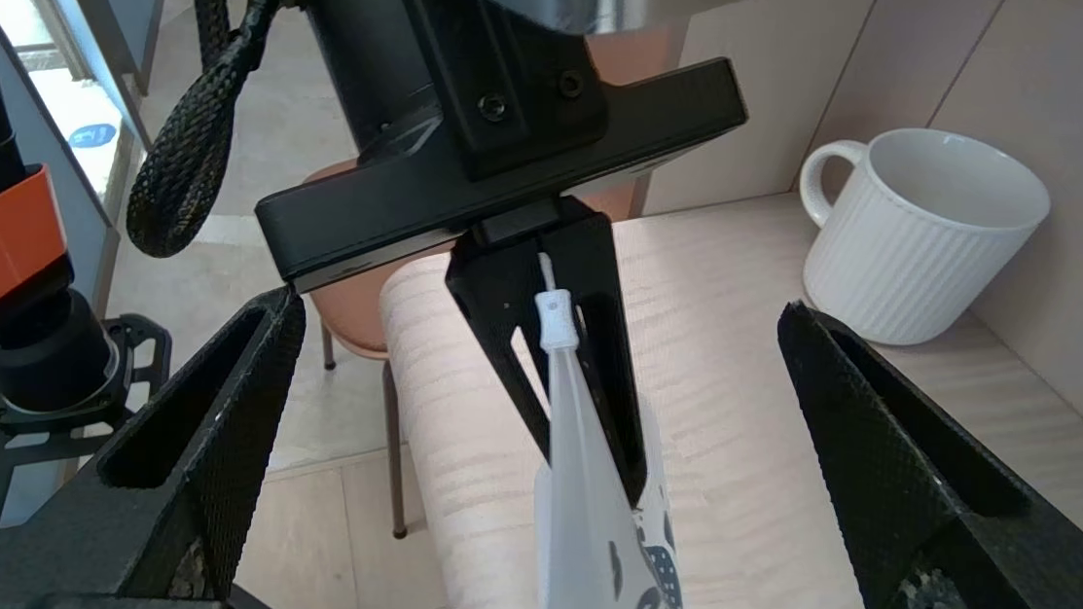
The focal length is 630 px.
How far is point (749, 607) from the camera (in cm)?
27.0
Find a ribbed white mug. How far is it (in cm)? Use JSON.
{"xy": [917, 233], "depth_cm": 31.4}
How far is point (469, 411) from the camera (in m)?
0.345
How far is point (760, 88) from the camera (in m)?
0.396
